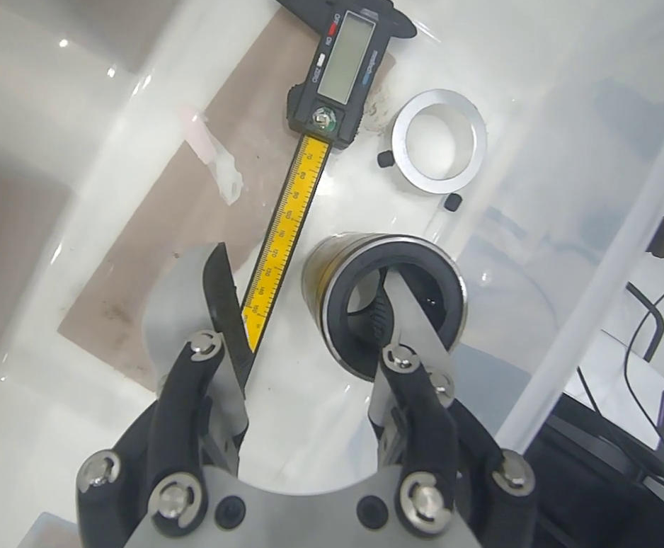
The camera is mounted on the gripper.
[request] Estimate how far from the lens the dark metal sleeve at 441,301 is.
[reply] 11.9 cm
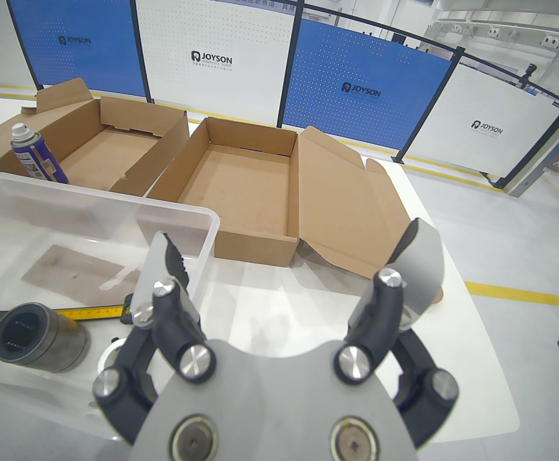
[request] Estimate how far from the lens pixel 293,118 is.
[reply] 232.3 cm
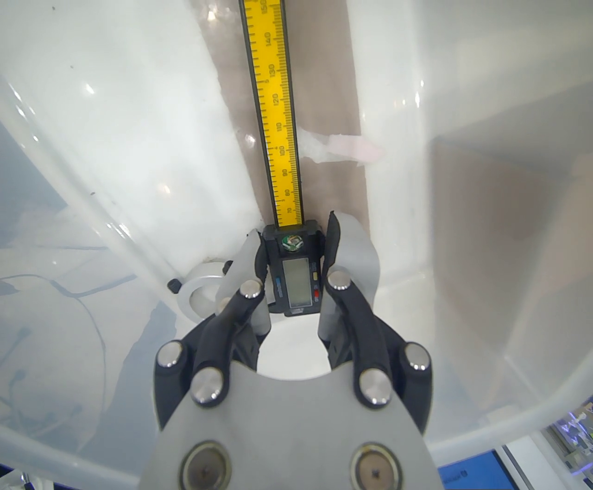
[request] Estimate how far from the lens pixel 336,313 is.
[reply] 8.3 cm
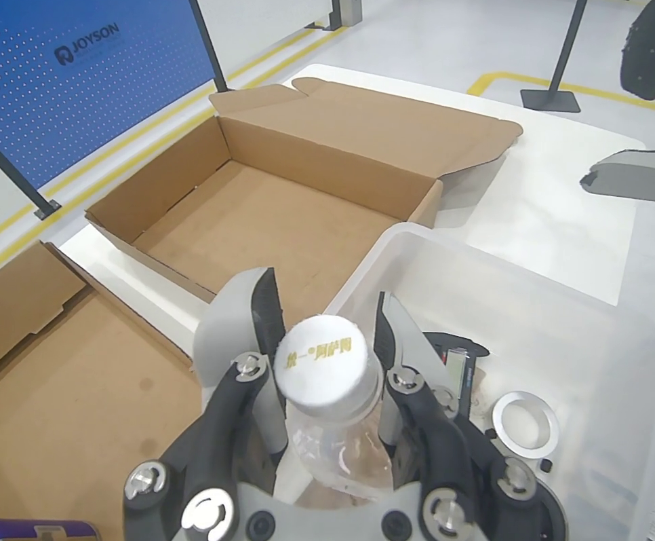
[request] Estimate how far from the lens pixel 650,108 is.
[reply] 175.2 cm
